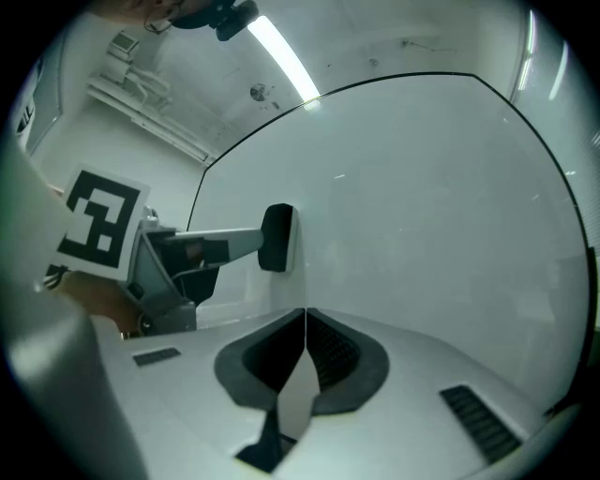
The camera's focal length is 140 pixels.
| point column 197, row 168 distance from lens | 1828 millimetres |
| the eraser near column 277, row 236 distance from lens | 220 millimetres |
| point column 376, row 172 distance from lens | 195 millimetres |
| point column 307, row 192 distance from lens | 246 millimetres |
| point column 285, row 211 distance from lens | 224 millimetres |
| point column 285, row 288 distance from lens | 219 millimetres |
